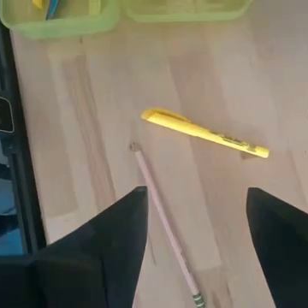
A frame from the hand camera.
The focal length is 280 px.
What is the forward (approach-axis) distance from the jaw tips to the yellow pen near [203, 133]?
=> 17.5 cm
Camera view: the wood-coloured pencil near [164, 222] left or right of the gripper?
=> left
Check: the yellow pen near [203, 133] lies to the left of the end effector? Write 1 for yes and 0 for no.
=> 0
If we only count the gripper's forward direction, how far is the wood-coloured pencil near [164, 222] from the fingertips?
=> 14.5 cm
